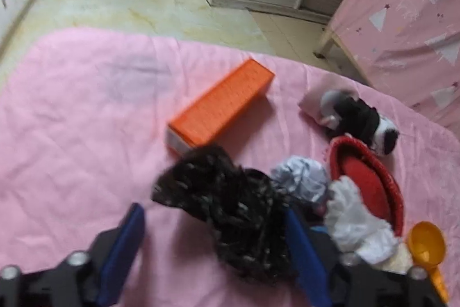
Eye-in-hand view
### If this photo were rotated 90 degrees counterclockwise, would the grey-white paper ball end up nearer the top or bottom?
top

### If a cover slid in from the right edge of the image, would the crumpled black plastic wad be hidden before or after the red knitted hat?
after

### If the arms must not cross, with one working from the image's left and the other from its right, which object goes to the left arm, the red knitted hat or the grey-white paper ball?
the grey-white paper ball

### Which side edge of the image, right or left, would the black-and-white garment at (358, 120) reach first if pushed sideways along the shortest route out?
right

